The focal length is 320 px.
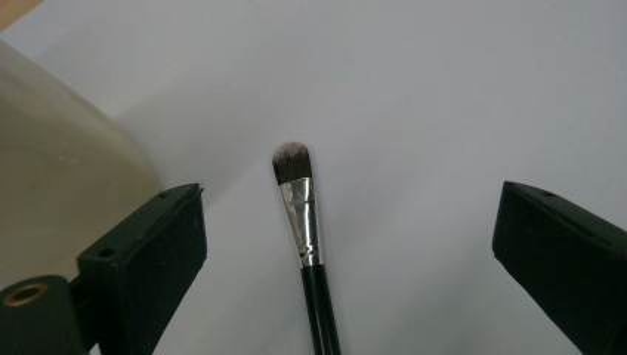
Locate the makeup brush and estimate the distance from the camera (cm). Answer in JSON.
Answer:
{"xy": [299, 206], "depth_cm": 16.8}

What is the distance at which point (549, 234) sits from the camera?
0.246 ft

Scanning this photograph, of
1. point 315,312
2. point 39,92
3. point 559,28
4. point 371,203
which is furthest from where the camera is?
point 559,28

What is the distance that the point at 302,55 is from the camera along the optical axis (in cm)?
20.7

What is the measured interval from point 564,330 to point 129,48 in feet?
0.90

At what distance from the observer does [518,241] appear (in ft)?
0.28

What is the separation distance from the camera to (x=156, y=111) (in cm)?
20.5

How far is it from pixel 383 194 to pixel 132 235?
0.424ft

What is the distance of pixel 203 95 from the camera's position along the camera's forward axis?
205 millimetres

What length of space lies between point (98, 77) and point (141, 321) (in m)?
0.22

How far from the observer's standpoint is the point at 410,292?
154mm

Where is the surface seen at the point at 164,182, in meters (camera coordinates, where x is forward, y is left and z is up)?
(0.188, 0.087, -0.003)

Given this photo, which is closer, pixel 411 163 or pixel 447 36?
pixel 411 163

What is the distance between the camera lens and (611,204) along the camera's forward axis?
156 mm

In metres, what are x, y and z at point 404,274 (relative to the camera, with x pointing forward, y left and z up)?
(0.157, -0.044, -0.047)

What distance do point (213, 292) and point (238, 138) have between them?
87 mm

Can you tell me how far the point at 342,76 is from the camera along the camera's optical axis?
0.20 metres

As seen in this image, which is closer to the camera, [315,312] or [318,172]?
[315,312]
